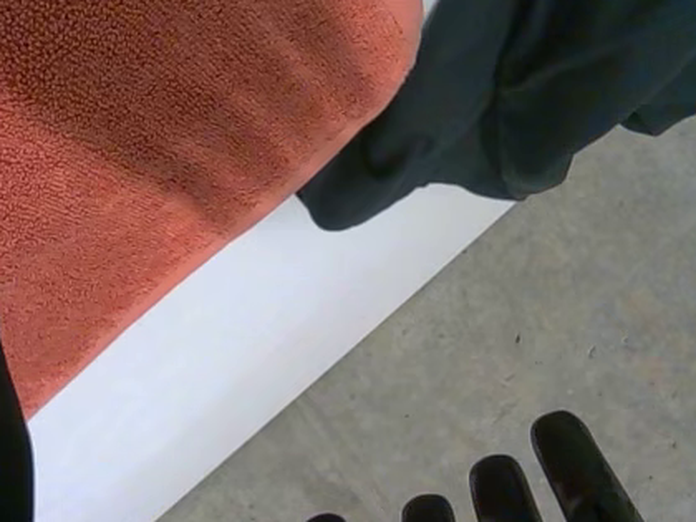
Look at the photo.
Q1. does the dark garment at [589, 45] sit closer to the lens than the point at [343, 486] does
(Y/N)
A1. Y

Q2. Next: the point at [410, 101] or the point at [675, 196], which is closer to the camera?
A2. the point at [410, 101]

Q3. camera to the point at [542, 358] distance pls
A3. 61.5 cm

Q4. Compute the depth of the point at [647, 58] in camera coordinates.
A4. 26.5 cm

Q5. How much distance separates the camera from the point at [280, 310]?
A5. 44.9 cm

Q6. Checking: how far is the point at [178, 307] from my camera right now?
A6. 34.9 cm

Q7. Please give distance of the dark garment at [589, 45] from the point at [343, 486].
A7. 49.6 cm

